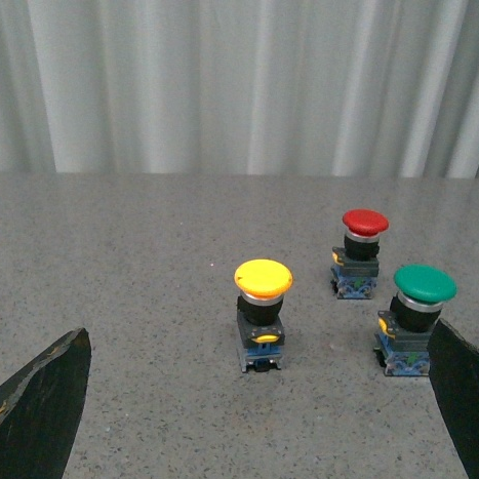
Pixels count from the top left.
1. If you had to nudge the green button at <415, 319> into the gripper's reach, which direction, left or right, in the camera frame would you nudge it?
Left.
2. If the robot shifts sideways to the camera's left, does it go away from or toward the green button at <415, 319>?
Away from.
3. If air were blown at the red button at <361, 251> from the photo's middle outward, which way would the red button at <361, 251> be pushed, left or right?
Right.
